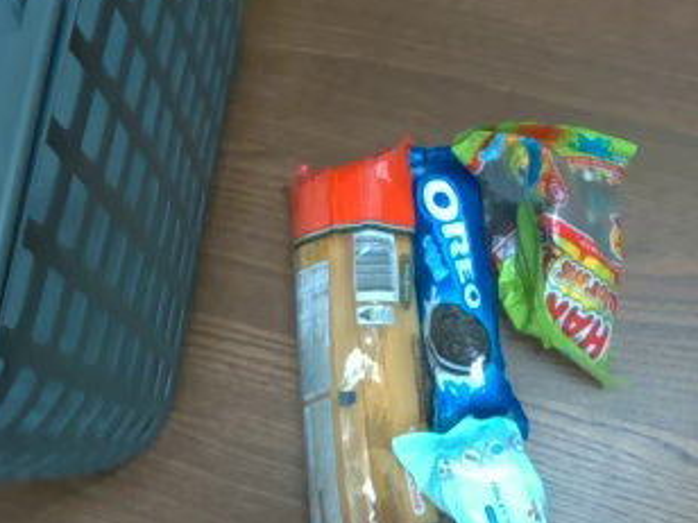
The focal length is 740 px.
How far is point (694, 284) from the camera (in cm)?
48.8
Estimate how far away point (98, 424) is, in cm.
33.9
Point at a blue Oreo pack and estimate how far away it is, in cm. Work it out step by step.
Pixel: (454, 277)
Endpoints: (445, 148), (479, 418)
Size in the image = sqrt((479 - 445)^2 + (418 - 148)^2) = 272 px
Actual size ≈ 17.3 cm
Depth = focal length * actual size / size in the image = 740 * 17.3 / 272 = 47.1 cm
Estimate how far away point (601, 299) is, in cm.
44.1
